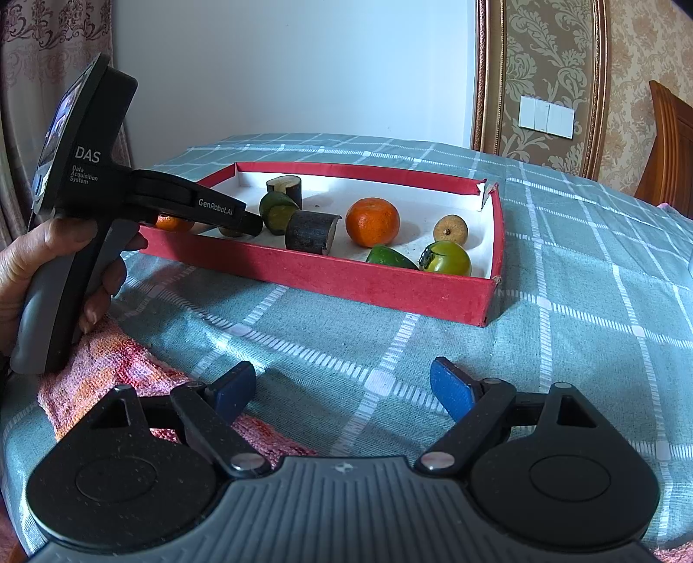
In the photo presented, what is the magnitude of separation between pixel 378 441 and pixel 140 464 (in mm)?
105

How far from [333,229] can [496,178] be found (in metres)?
0.331

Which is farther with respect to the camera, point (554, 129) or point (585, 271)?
point (554, 129)

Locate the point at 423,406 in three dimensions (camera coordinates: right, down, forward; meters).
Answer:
(0.038, 0.056, 0.145)

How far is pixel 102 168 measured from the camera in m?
0.134

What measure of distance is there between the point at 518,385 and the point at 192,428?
155 millimetres

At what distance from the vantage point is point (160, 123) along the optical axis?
932 mm

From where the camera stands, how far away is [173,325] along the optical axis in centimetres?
19.3

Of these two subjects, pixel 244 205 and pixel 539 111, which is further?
pixel 539 111

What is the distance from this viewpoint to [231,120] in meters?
0.915

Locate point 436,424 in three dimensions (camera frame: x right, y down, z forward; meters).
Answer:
(0.043, 0.062, 0.136)

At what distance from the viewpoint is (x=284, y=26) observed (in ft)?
2.332

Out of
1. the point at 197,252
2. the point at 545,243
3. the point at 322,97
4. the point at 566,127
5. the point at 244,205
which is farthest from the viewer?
the point at 322,97

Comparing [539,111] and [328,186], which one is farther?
[539,111]

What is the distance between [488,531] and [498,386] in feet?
0.186

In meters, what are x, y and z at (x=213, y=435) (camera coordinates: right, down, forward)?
(-0.029, 0.033, 0.064)

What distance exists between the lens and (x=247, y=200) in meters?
0.360

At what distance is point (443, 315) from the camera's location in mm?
189

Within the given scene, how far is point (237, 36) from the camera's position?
0.740 metres

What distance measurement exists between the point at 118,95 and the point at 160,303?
0.147 meters

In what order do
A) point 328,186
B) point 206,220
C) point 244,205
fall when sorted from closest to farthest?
1. point 206,220
2. point 244,205
3. point 328,186

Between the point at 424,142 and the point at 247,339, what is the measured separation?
58.7 cm

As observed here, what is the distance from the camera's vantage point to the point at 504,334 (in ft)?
0.590
